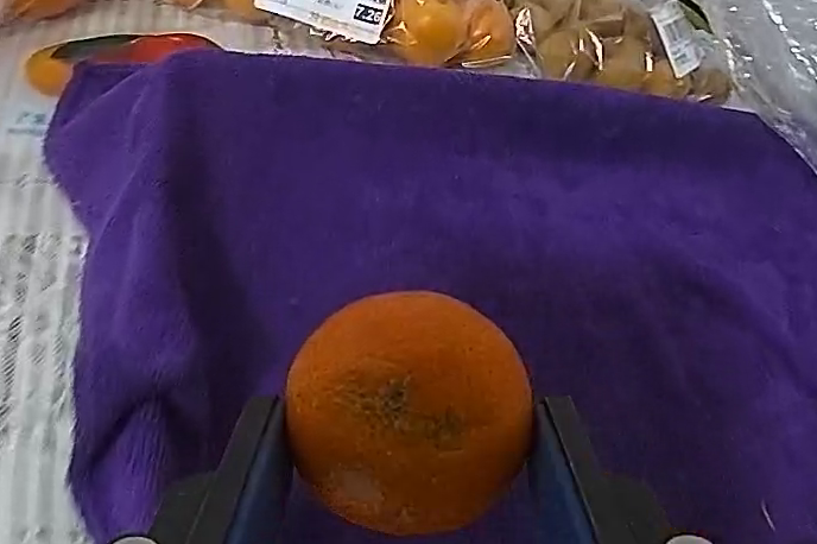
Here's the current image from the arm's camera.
Pushing the purple cloth at <540, 227> to the round orange tangerine moves it, in depth from the camera, closer
Measured against the purple cloth at <540, 227>, the round orange tangerine falls to the left in the image.
